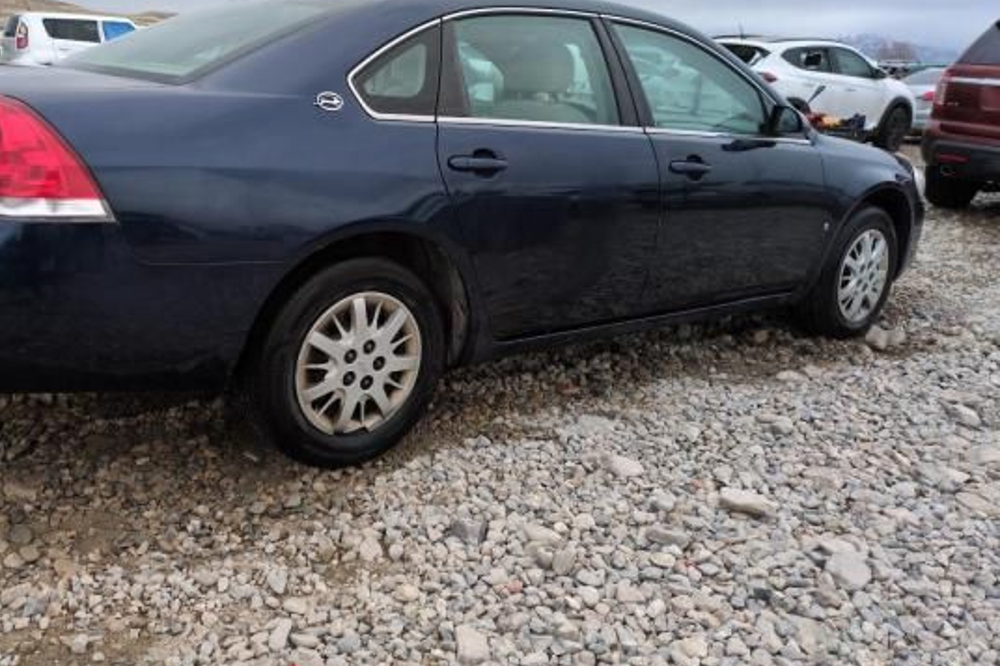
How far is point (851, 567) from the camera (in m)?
2.592
